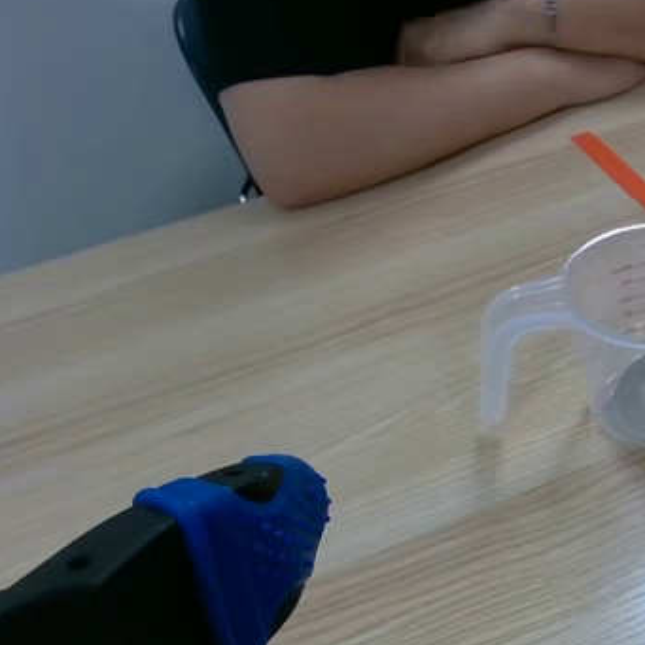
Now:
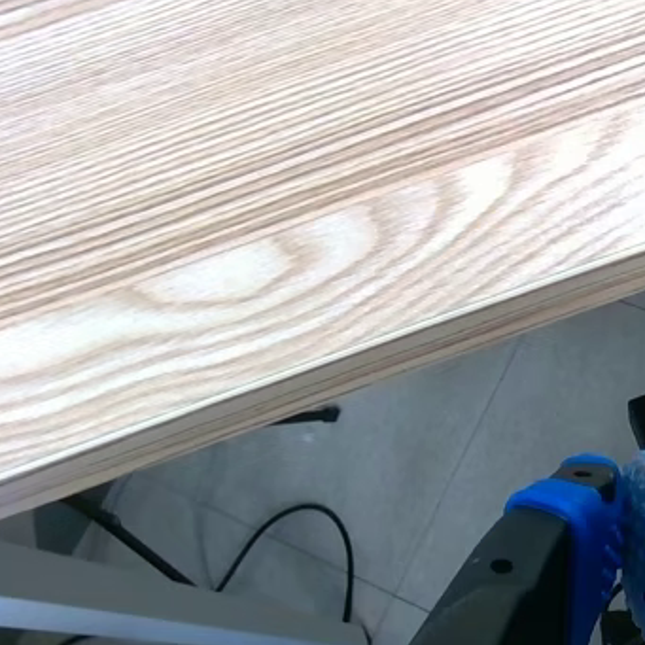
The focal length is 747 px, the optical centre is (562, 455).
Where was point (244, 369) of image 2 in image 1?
out of view
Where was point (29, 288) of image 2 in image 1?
out of view
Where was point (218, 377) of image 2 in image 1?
out of view
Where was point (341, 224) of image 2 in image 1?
out of view
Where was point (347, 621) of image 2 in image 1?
out of view
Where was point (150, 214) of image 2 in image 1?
out of view
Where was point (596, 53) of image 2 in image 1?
out of view
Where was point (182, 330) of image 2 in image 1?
out of view
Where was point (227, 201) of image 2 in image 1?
out of view
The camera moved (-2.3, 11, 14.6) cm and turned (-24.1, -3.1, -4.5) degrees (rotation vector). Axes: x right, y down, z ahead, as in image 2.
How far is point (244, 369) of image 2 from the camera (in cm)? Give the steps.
Same point in image 1: out of view, so can't triangulate
Estimated depth ≈ 15.7 cm
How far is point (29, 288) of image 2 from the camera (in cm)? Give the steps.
Same point in image 1: out of view, so can't triangulate
Estimated depth ≈ 16.9 cm
